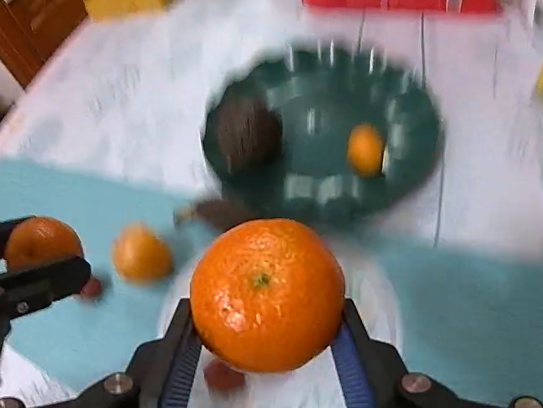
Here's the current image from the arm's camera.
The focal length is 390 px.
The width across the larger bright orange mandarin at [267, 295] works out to 4.5 cm.
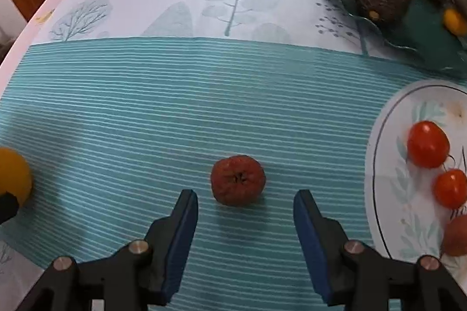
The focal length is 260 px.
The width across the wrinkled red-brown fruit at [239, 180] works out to 3.2 cm.
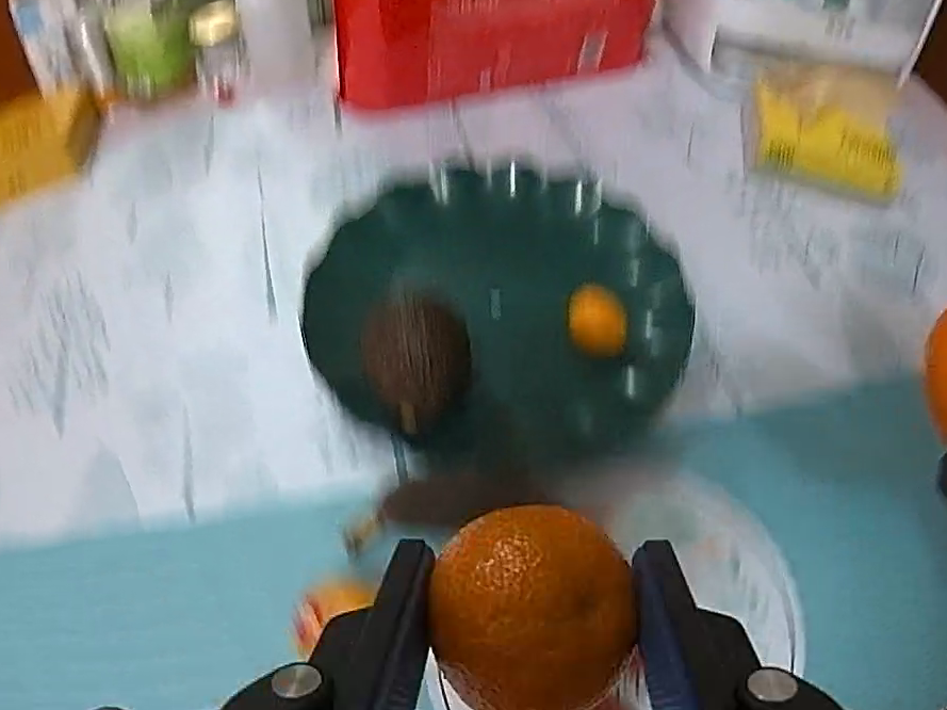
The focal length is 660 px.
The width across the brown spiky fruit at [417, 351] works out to 6.0 cm.
